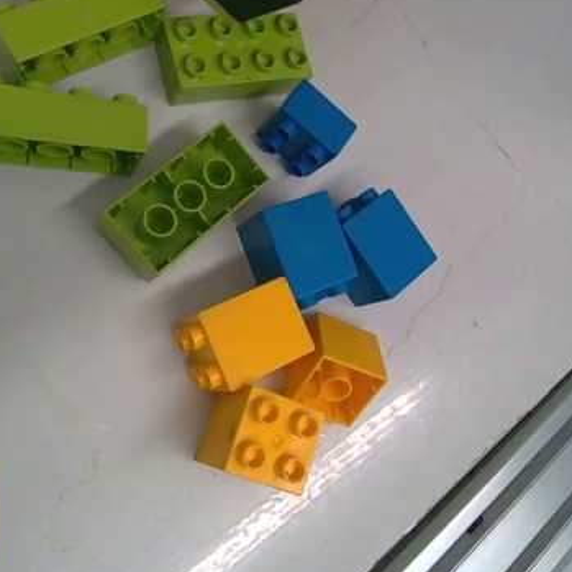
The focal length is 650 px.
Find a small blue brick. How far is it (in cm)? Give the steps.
Location: (310, 128)
Endpoints: (282, 160), (332, 103)
Size in the image = √((332 - 282)² + (160 - 103)²) = 76 px
True size ≈ 3.3 cm
Distance from the camera = focal length × true size / size in the image = 650 × 3.3 / 76 = 28.2 cm
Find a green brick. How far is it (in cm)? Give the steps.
Location: (215, 58)
Endpoints: (160, 62), (305, 48)
Size in the image = √((305 - 160)² + (62 - 48)²) = 146 px
True size ≈ 6.4 cm
Distance from the camera = focal length × true size / size in the image = 650 × 6.4 / 146 = 28.5 cm
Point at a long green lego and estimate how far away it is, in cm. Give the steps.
Location: (164, 217)
Endpoints: (120, 253), (244, 149)
Size in the image = √((244 - 120)² + (253 - 149)²) = 162 px
True size ≈ 6.7 cm
Distance from the camera = focal length × true size / size in the image = 650 × 6.7 / 162 = 26.9 cm
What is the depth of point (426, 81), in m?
0.34
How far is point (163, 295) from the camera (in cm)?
26.3
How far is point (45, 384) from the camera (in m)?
0.24
